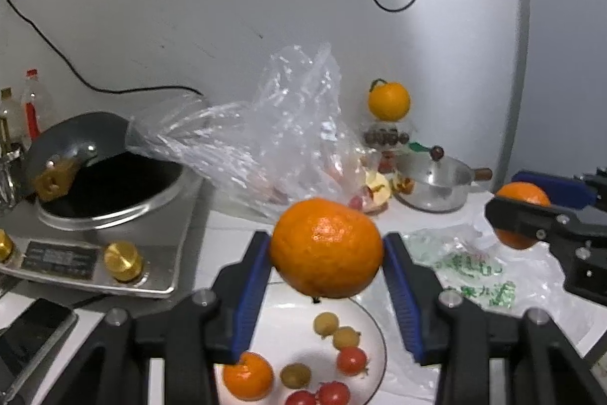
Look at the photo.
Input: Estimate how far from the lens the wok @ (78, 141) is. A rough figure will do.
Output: 0.36 meters
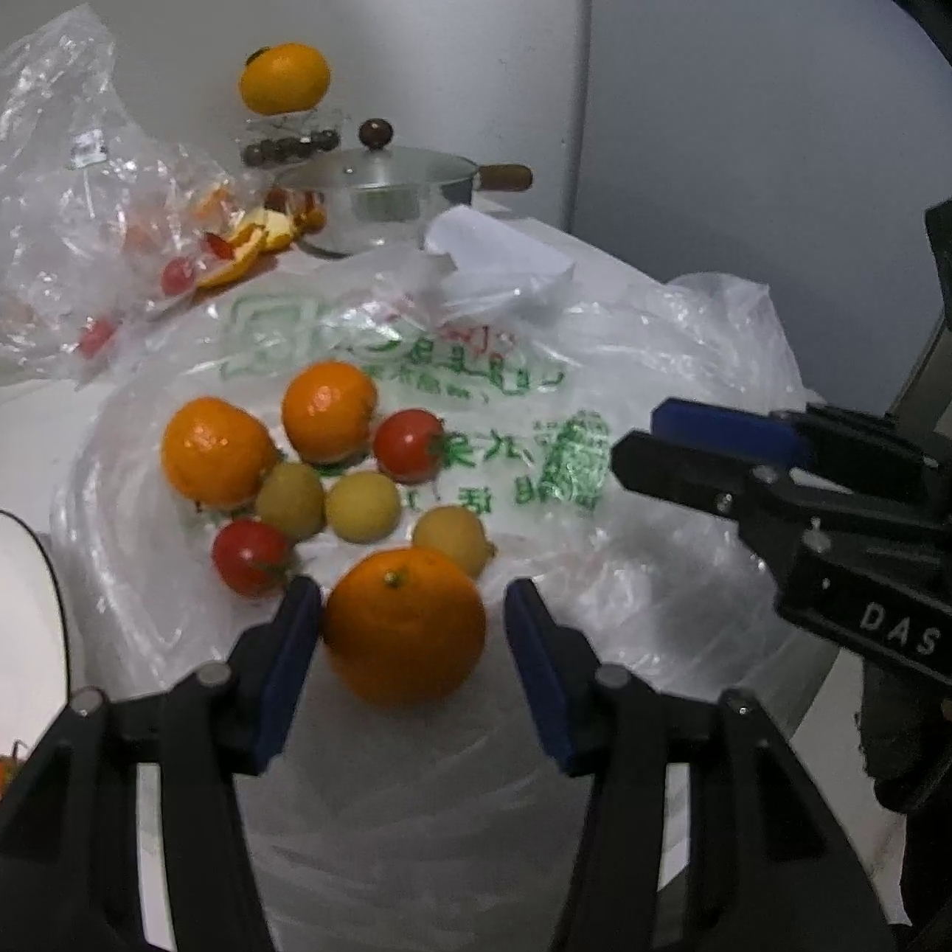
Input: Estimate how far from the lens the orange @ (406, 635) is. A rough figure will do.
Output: 0.10 meters
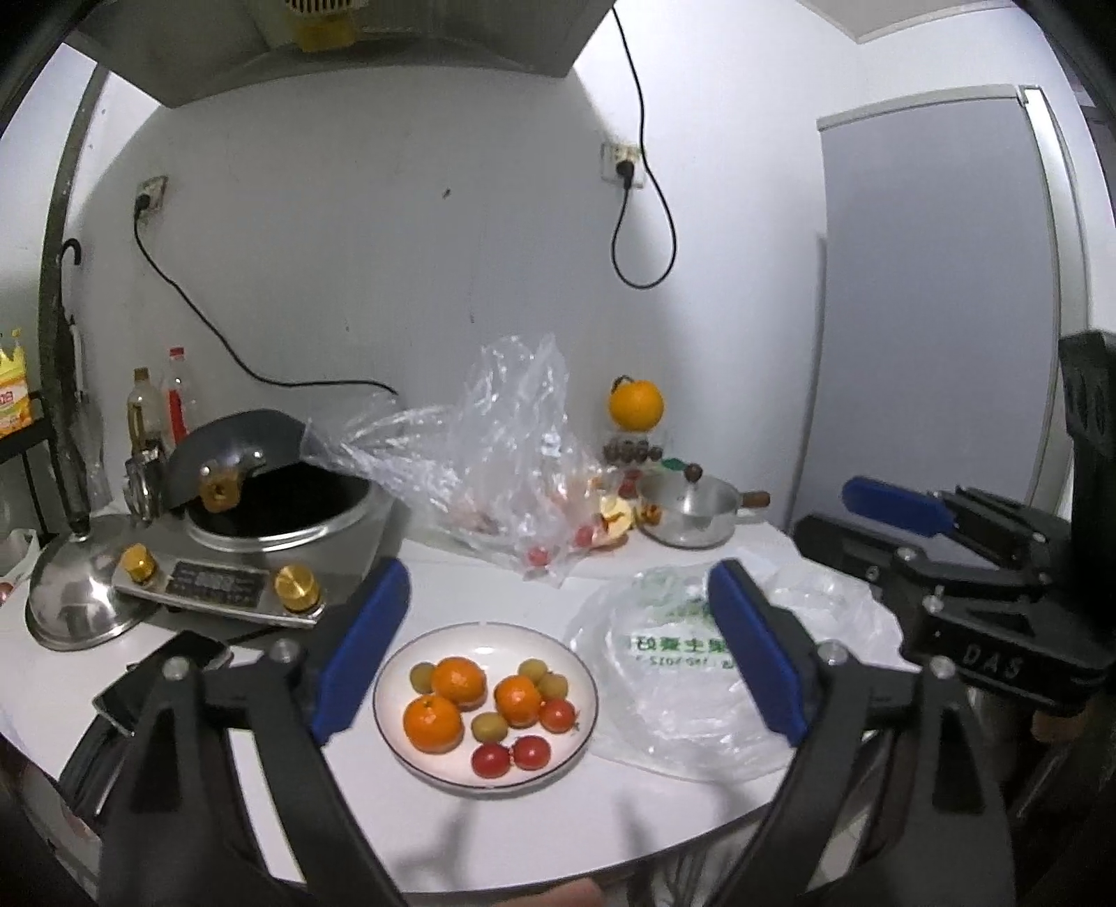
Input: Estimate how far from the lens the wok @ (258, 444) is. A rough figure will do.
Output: 0.45 meters
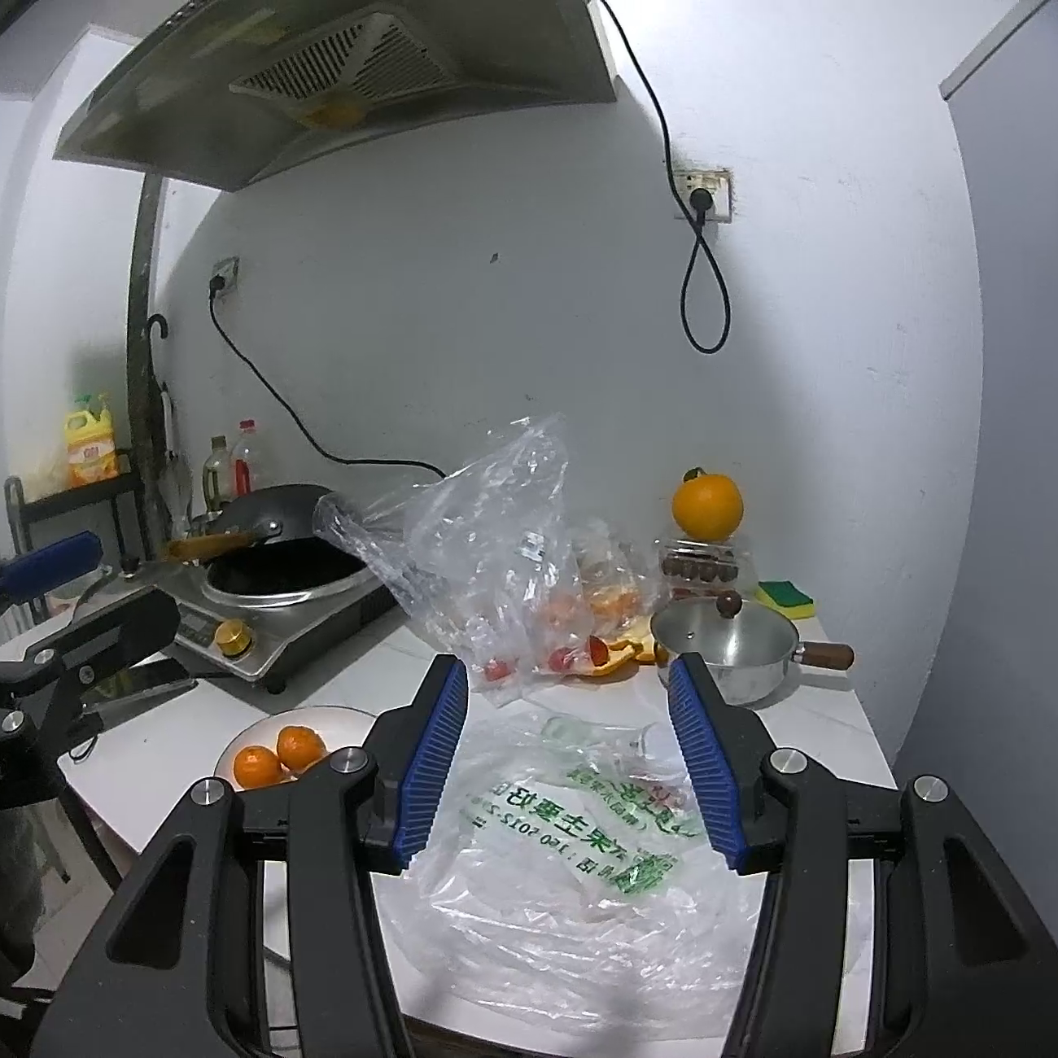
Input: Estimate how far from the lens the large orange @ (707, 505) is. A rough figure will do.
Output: 0.62 meters
